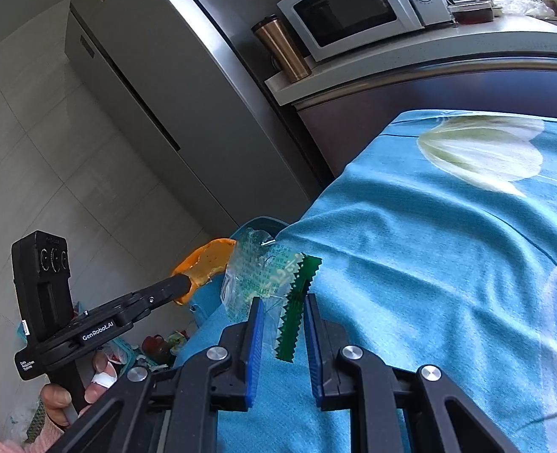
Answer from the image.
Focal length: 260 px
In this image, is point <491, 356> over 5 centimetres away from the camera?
Yes.
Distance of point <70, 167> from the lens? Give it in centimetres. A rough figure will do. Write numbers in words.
One hundred centimetres.
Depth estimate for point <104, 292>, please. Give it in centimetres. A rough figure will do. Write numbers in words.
One hundred thirteen centimetres.
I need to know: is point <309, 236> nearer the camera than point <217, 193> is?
Yes.
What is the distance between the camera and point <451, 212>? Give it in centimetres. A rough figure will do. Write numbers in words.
Seventeen centimetres.
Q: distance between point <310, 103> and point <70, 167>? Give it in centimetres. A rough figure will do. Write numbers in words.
One hundred twenty-one centimetres.
